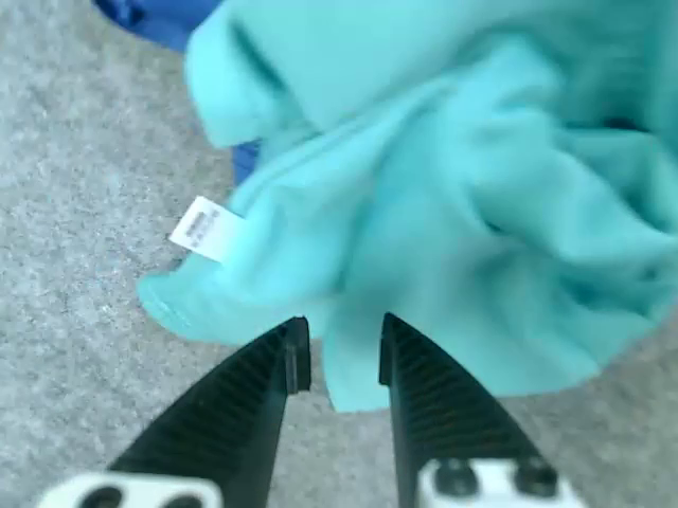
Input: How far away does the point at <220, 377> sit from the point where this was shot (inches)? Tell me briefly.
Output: From the viewpoint of this photo, the point at <220, 377> is 4.1 inches away.
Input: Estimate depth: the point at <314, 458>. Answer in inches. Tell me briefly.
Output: The point at <314, 458> has a depth from the camera of 8.1 inches.
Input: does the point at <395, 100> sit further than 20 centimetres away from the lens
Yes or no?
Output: No.
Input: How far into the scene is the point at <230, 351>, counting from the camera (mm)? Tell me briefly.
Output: The z-distance from the camera to the point at <230, 351> is 187 millimetres.
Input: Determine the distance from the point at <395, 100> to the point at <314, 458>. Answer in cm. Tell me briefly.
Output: The distance separating the point at <395, 100> and the point at <314, 458> is roughly 14.9 centimetres.
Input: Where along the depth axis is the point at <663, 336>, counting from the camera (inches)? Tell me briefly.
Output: Relative to the camera, the point at <663, 336> sits at a depth of 7.3 inches.
